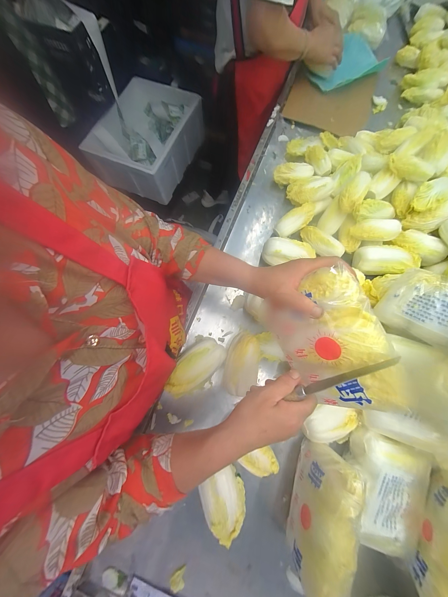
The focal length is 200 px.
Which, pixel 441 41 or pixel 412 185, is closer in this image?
pixel 412 185

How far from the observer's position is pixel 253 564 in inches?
15.51

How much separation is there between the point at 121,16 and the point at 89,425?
1.565m

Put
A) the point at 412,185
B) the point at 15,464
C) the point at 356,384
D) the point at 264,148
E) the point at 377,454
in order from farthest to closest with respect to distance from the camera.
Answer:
the point at 264,148 → the point at 412,185 → the point at 377,454 → the point at 356,384 → the point at 15,464

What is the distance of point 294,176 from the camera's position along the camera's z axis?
56.8cm

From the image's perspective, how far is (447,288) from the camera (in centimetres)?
37.3

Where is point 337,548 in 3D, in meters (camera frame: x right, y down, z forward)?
(0.164, 0.361, 0.291)

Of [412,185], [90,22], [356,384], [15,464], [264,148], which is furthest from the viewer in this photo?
[90,22]

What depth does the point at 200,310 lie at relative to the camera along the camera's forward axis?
506 millimetres

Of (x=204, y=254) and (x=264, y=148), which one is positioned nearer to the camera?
(x=204, y=254)

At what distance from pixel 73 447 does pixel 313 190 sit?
24.71 inches

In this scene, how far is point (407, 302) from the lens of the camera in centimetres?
40.2

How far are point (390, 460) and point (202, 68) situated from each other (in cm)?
165.8

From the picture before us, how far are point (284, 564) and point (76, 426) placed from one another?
0.512 meters

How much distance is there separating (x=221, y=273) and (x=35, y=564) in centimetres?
33.4

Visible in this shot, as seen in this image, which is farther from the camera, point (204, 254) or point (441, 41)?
point (441, 41)

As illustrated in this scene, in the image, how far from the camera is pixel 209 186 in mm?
1593

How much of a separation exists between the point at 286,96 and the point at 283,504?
44.23 inches

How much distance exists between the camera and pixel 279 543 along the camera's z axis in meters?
0.394

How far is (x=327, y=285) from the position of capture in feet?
0.794

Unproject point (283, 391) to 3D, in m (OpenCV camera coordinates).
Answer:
(0.075, 0.119, 0.257)

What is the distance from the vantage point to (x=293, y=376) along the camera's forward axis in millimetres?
270

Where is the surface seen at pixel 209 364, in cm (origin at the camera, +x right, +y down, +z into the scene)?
(-2.9, 13.3, 40.8)
